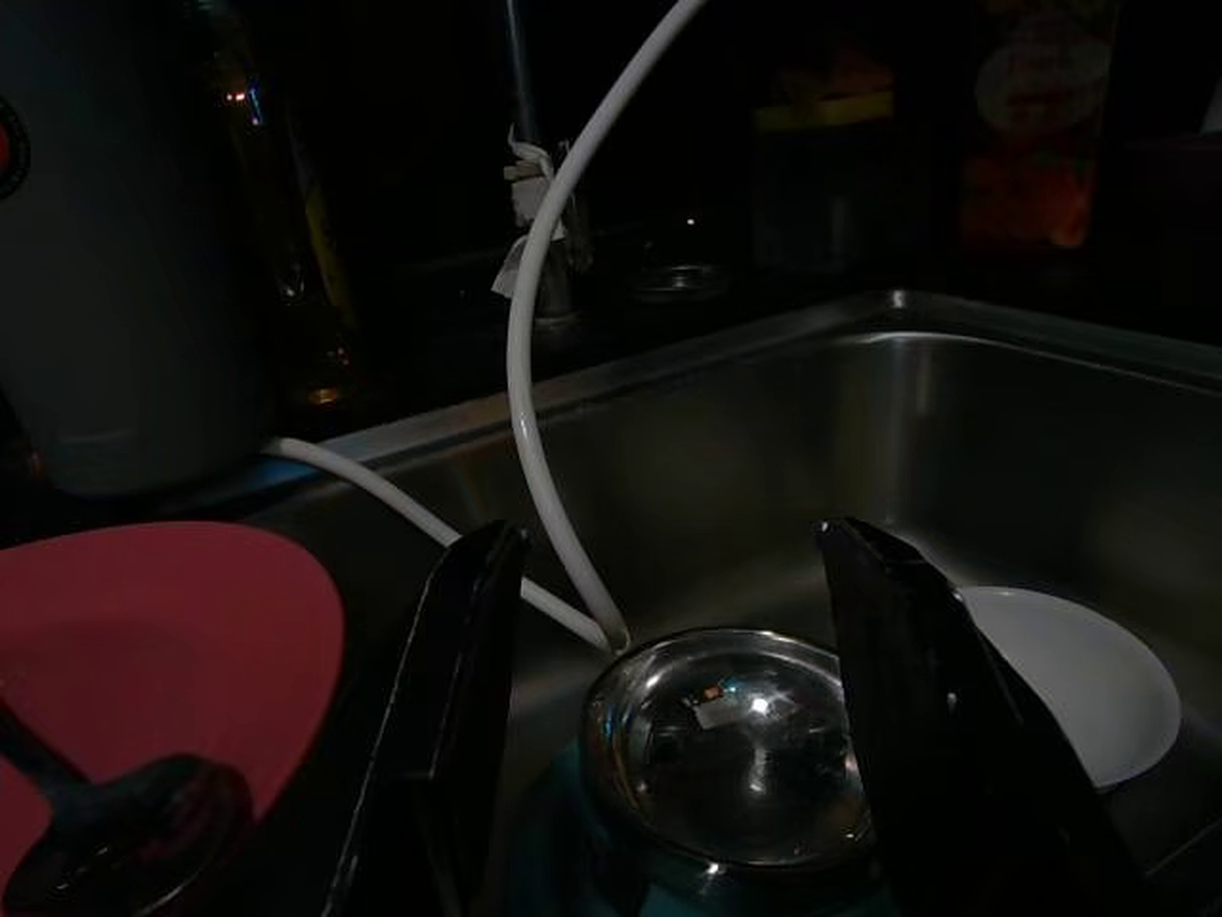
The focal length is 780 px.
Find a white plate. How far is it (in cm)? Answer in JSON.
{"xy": [1110, 692], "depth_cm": 42.0}
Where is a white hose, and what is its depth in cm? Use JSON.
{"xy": [566, 543], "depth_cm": 32.5}
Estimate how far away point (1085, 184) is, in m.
0.521
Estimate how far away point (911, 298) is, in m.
0.562
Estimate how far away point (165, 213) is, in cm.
32.7
